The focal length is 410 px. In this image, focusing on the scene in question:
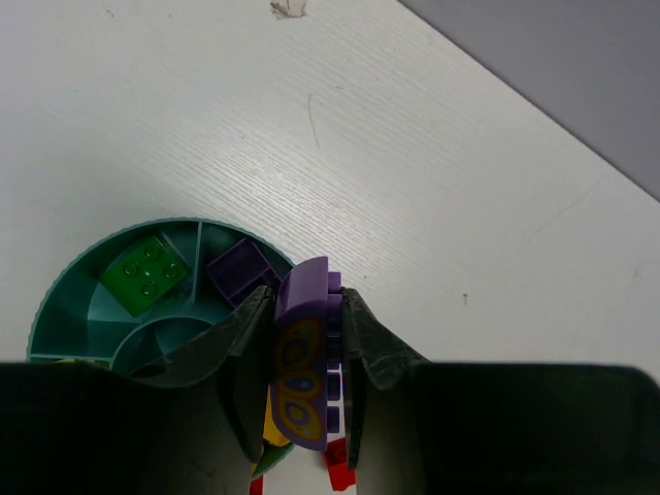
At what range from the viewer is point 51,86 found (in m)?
0.269

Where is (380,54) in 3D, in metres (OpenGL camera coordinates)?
(0.044, 0.152, -0.309)

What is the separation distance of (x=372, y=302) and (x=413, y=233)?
64 millimetres

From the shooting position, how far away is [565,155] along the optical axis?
0.346 m

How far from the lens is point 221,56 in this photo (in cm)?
28.8

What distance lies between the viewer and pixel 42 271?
0.276 m

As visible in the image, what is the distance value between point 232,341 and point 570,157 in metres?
0.362

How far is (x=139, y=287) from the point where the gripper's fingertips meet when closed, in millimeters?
142

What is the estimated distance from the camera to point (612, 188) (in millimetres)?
357

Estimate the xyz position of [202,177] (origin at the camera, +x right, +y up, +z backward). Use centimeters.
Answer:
(-8.6, 5.3, -29.2)

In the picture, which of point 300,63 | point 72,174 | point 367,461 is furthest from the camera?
point 300,63

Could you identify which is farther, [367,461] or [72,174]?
[72,174]

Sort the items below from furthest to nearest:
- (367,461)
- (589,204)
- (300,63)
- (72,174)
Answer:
(589,204)
(300,63)
(72,174)
(367,461)

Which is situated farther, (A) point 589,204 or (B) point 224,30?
(A) point 589,204

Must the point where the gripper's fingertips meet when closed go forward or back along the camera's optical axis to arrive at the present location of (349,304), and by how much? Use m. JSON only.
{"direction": "back", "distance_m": 0.027}

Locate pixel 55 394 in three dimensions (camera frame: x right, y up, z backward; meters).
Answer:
(-0.022, -0.012, -0.032)

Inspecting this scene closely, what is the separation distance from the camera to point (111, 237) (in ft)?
0.648

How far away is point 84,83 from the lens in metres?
0.273

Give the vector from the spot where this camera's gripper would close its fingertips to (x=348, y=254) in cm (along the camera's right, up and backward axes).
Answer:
(2.5, 1.5, -16.7)

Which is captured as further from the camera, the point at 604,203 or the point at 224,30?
the point at 604,203

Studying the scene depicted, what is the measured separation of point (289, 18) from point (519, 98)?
0.647ft

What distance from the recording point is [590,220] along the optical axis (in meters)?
0.356

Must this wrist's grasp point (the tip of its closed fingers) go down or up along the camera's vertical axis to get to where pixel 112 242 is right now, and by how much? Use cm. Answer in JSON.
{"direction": "up", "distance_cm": 2.1}

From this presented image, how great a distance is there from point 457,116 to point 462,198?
66 mm

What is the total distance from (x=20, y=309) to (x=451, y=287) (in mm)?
320

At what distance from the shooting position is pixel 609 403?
0.032m

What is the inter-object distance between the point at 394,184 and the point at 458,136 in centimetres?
6.7
